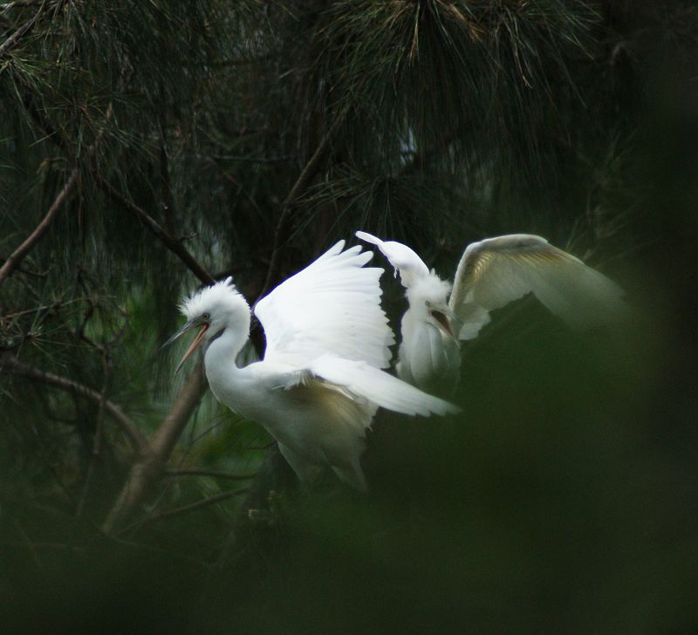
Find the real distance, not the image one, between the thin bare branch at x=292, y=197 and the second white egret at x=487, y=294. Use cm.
I get 38.9 cm.

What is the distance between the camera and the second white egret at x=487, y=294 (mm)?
The camera is 2323 mm from the second white egret at x=487, y=294.

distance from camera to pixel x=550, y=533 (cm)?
Around 104.4 cm.

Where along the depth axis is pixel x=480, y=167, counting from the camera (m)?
Its depth is about 2.084 m.

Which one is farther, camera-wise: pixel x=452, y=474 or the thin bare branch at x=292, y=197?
The thin bare branch at x=292, y=197, I'd say.

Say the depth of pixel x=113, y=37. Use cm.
About 191.1 cm from the camera.

